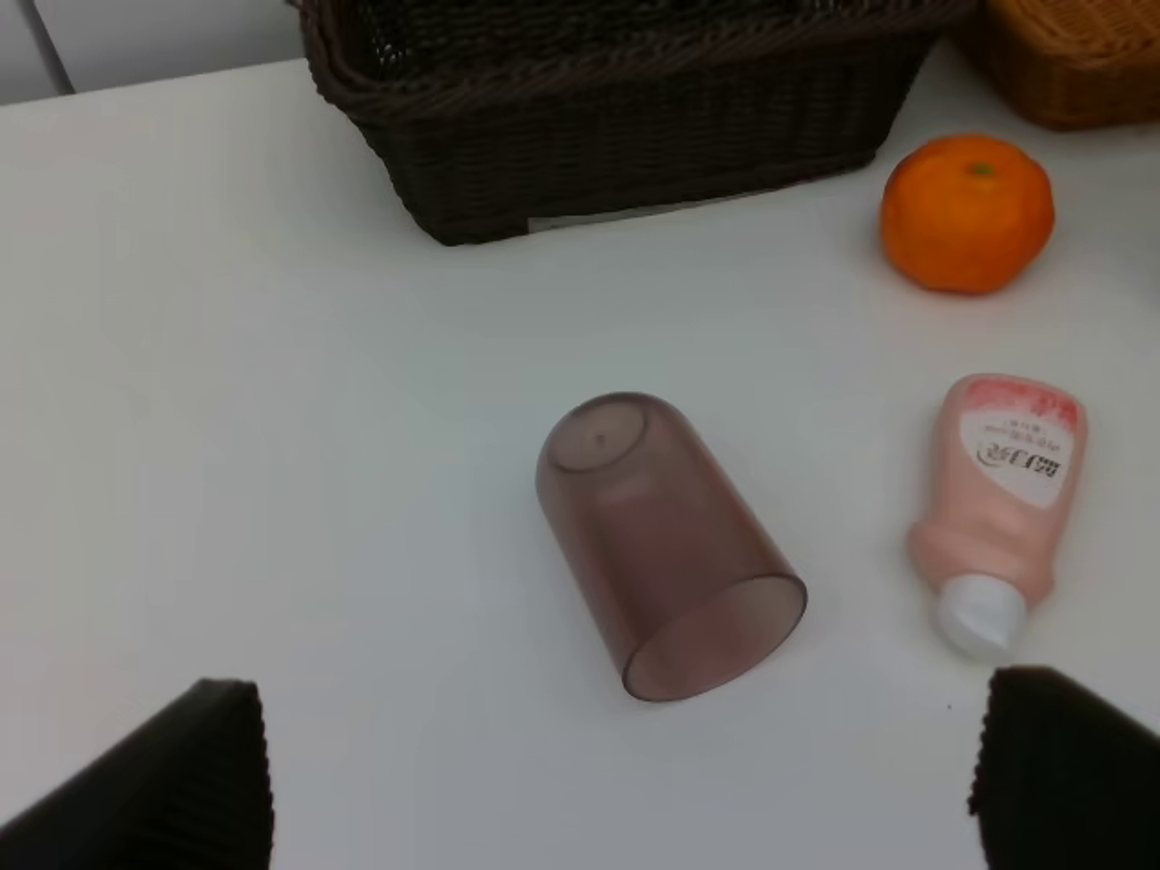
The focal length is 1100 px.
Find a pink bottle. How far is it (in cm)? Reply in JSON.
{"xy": [1012, 434], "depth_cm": 37.6}
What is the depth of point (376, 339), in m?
0.467
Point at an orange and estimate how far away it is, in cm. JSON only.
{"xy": [968, 209], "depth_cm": 44.0}
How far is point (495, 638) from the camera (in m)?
0.375
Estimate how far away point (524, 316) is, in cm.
47.4
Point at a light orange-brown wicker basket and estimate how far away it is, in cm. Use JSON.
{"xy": [1073, 64], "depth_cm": 47.1}
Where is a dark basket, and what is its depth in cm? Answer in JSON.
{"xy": [510, 113], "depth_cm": 43.8}
